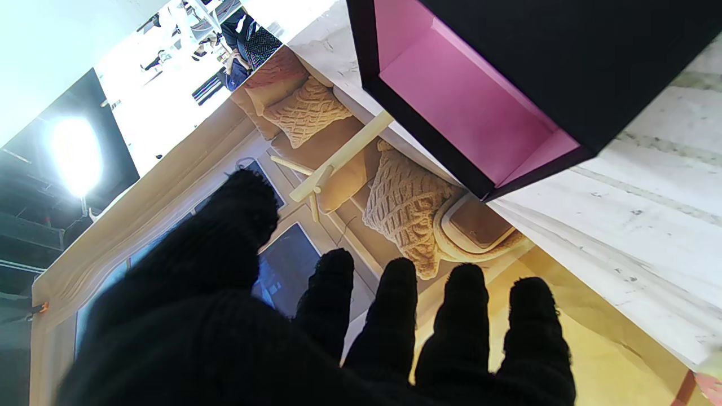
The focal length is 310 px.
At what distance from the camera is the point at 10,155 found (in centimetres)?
316.7

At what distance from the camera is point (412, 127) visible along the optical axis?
226 millimetres

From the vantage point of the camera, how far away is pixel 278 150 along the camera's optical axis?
0.82 m

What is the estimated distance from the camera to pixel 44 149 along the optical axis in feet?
11.45

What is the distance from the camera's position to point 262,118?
903 mm

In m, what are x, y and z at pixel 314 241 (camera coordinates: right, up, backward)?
(-0.091, -0.072, -0.626)

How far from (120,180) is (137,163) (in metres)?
0.29

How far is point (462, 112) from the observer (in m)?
0.22

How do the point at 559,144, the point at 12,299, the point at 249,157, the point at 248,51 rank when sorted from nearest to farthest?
the point at 559,144 < the point at 249,157 < the point at 12,299 < the point at 248,51

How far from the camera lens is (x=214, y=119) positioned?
922 millimetres

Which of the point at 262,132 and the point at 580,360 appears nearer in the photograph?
the point at 580,360

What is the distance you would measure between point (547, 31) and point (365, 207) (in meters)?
0.53

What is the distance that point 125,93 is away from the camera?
3.83m

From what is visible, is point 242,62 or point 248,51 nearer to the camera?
point 248,51

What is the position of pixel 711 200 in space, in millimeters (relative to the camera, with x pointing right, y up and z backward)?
(189, 3, -161)

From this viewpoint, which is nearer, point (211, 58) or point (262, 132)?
point (262, 132)

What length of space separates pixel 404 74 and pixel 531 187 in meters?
0.18

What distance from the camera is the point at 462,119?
0.22 m

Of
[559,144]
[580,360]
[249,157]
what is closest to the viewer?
[559,144]

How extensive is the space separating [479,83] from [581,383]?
415 millimetres

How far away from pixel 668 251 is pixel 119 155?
16.214 ft

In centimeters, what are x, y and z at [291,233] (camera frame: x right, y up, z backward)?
(-14.4, -5.8, -65.7)

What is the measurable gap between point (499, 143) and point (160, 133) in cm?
471.5
